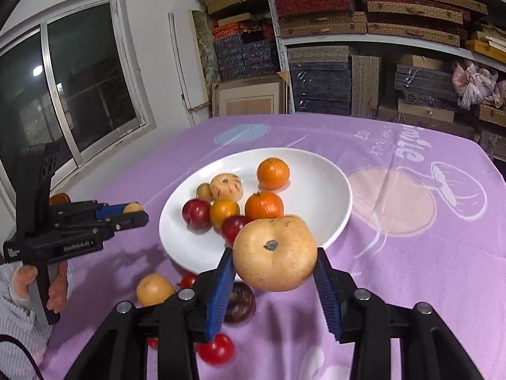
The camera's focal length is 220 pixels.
So that the arms' paths don't cross, which object should the right-hand arm in the image handle, the large pale yellow fruit @ (x=275, y=253) or the tomato @ (x=195, y=210)? Answer: The large pale yellow fruit.
Suppose the purple printed cloth @ (x=433, y=231) gets bumped leftward in the photo. Does that move it toward the centre? Answer: Yes.
If the large pale yellow fruit @ (x=275, y=253) is to end up where the tomato @ (x=195, y=210) is now, must it go left or right in the camera view? Answer: Left.
